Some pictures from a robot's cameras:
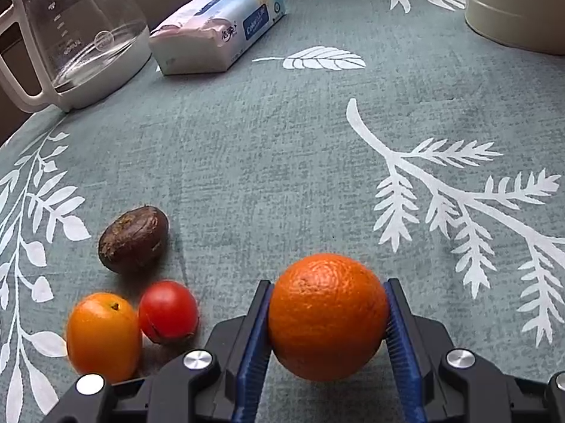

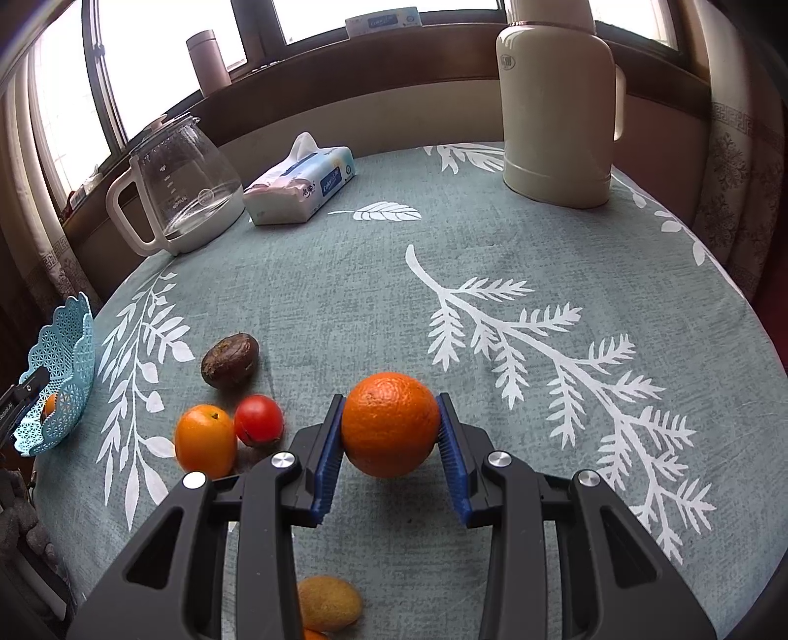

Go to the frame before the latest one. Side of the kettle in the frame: left.
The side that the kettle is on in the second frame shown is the left.
